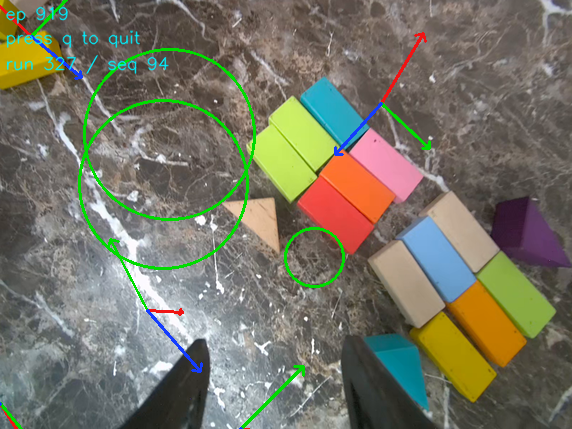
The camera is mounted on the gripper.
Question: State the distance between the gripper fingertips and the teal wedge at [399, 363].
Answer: 12.4 centimetres

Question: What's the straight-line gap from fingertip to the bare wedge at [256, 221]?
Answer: 10.0 centimetres

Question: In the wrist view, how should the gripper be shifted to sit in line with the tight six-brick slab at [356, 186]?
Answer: Right: 6.5 centimetres; up: 1.6 centimetres

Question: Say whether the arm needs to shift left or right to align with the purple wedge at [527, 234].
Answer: Right

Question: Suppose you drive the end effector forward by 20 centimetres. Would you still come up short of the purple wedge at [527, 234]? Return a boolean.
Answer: False

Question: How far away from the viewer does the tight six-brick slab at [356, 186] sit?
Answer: 20.2 centimetres

